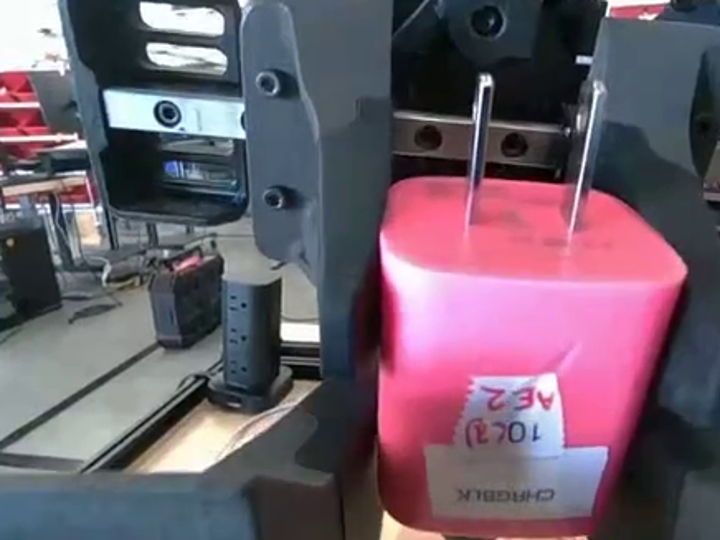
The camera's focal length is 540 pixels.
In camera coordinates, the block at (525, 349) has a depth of 5.9 cm.
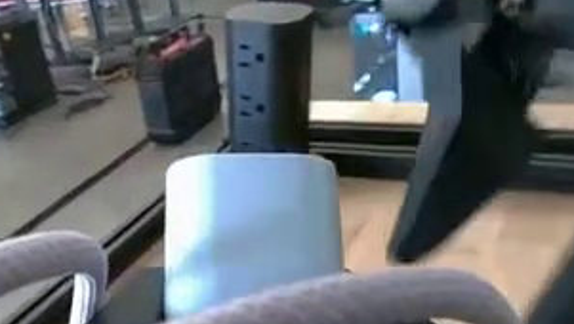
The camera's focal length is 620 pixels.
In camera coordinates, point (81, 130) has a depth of 307.4 cm.
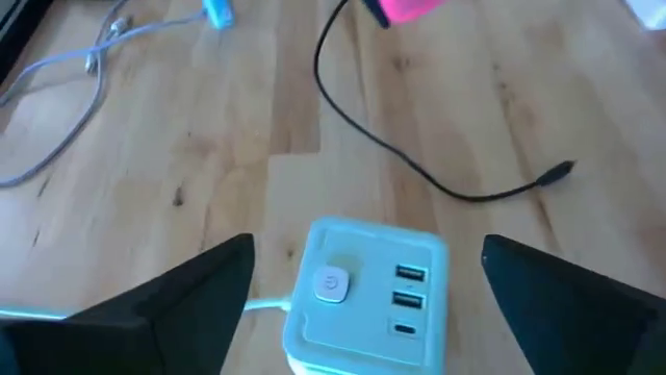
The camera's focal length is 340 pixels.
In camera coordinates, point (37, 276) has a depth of 23.7 cm.
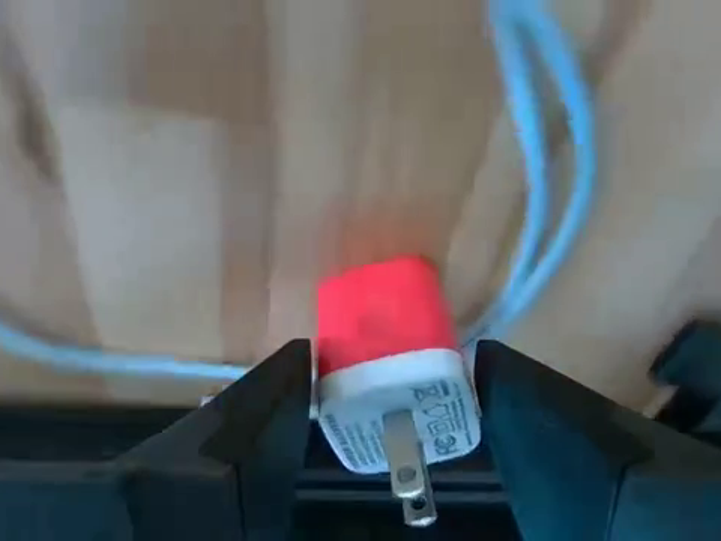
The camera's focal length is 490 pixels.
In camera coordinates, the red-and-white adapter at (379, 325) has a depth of 10.5 cm.
